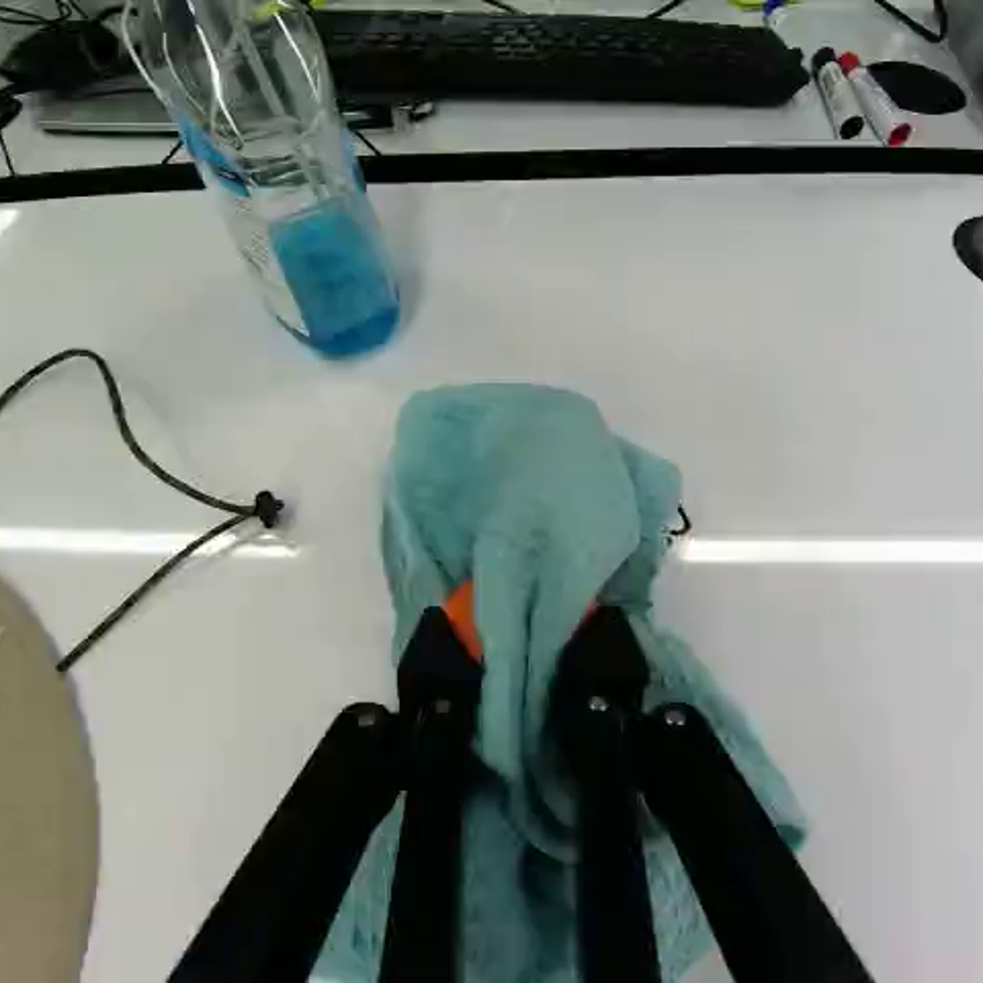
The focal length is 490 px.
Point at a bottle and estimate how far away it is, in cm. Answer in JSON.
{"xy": [236, 70], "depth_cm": 17.6}
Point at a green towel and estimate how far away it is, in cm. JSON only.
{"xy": [519, 496], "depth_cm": 13.7}
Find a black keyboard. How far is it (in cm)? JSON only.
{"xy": [396, 52], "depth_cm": 37.6}
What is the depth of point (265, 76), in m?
0.18
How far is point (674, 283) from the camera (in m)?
0.31
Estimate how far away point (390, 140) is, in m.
0.38
